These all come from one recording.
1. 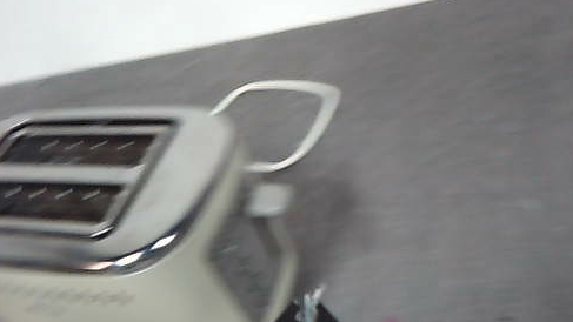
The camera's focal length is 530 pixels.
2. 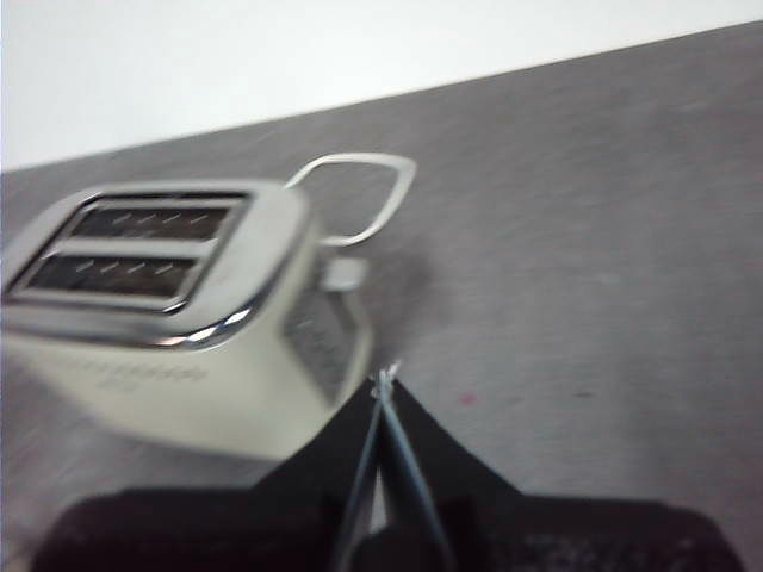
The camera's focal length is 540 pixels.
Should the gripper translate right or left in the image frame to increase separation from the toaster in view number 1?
right
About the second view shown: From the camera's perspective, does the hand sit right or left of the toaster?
right
